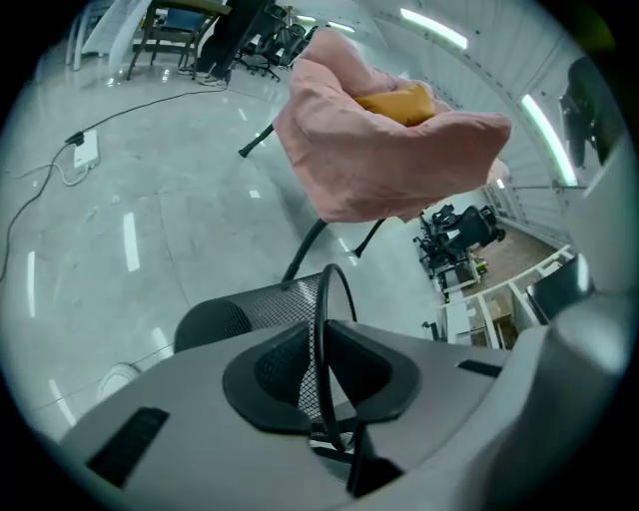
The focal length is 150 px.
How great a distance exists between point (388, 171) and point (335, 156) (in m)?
0.115

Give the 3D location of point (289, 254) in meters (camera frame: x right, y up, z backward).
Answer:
(-0.101, -0.010, -0.518)

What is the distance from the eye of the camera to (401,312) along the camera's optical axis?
90.7 centimetres

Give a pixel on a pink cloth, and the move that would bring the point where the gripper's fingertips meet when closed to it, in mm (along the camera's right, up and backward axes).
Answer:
(390, 139), offset (98, 216, -67)

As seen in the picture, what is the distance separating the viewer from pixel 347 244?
0.794 metres

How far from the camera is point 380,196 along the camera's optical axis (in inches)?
11.01

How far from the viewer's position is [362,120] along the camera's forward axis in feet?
0.619

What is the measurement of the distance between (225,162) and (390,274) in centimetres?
115.6

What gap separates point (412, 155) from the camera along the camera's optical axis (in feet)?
0.600

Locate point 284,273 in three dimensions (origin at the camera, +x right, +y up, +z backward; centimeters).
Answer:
(-10.9, -7.3, -47.2)

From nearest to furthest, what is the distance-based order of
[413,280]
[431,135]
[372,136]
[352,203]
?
[431,135]
[372,136]
[352,203]
[413,280]

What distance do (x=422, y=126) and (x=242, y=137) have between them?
32.20 inches

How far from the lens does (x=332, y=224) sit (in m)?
0.782

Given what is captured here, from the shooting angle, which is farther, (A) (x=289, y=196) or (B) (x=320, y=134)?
(A) (x=289, y=196)

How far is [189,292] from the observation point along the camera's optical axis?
0.280m

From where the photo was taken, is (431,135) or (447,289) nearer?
(431,135)

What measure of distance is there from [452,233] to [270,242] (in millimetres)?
2199

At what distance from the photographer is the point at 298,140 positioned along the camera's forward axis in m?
0.344
